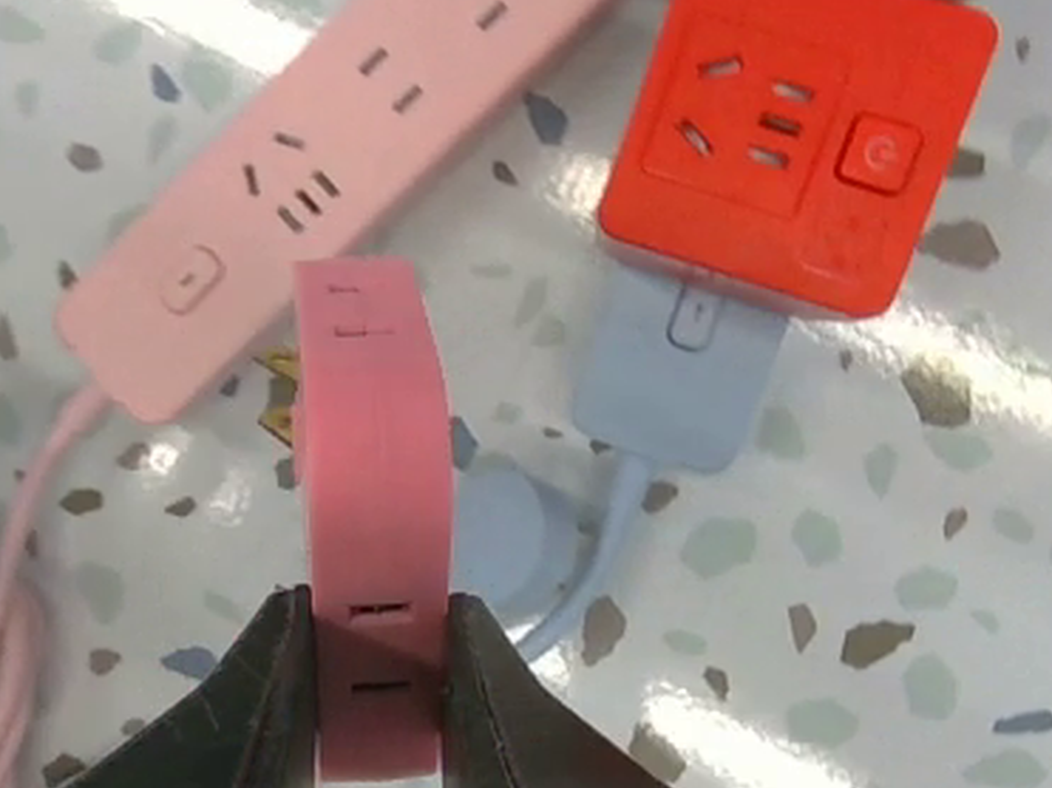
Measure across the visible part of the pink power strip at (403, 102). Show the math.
True span ≈ 4.4 cm
Edge pixels: (327, 26), (453, 152)
Span in pixels = √((453 - 327)² + (152 - 26)²) = 178 px
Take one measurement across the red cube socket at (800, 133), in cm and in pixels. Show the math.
True span ≈ 5.7 cm
Edge pixels: (647, 80), (939, 182)
Span in pixels = √((939 - 647)² + (182 - 80)²) = 309 px
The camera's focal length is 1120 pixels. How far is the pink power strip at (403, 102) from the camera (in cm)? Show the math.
Depth = focal length · true span / span in pixels = 1120 · 4.4 / 178 = 27.7 cm
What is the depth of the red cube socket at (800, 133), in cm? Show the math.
Depth = focal length · true span / span in pixels = 1120 · 5.7 / 309 = 20.7 cm
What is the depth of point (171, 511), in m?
0.339
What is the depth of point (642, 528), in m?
0.315
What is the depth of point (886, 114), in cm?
20.6
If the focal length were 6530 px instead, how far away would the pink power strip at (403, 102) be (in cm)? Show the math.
Depth = focal length · true span / span in pixels = 6530 · 4.4 / 178 = 161.4 cm
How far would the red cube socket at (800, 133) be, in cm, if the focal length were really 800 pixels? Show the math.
Depth = focal length · true span / span in pixels = 800 · 5.7 / 309 = 14.8 cm
